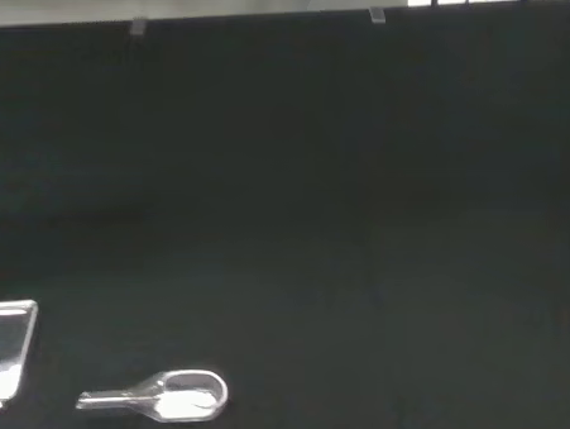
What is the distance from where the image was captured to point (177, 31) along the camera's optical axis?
99.9 cm

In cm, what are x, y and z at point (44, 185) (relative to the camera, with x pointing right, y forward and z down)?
(-23.5, 76.7, -2.9)

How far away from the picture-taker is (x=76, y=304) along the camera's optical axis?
2.124ft

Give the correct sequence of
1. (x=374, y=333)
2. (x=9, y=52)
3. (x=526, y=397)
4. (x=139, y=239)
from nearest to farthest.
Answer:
(x=526, y=397) → (x=374, y=333) → (x=139, y=239) → (x=9, y=52)

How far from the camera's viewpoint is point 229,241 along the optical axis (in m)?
0.700

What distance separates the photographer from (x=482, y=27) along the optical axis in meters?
0.989

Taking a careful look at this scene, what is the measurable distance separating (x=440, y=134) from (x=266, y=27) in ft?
1.020

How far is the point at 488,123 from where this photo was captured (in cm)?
82.7

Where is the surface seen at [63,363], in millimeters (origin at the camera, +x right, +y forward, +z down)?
(-169, 601, 115)

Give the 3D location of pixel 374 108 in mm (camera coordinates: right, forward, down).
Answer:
(100, 855, -118)

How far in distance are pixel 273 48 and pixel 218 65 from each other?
76 mm

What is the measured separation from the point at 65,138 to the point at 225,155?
175mm

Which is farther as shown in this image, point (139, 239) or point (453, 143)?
point (453, 143)

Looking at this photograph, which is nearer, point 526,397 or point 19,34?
point 526,397

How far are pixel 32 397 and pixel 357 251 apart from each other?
0.950ft

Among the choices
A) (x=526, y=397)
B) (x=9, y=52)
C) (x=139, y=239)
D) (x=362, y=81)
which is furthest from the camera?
(x=9, y=52)

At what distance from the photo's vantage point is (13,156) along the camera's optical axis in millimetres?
805

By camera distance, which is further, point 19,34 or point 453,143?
point 19,34

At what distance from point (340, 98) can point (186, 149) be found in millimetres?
190

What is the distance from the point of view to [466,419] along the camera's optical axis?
21.73 inches

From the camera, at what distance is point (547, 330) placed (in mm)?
611

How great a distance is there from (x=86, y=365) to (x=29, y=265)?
131mm

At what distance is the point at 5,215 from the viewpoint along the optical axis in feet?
2.410
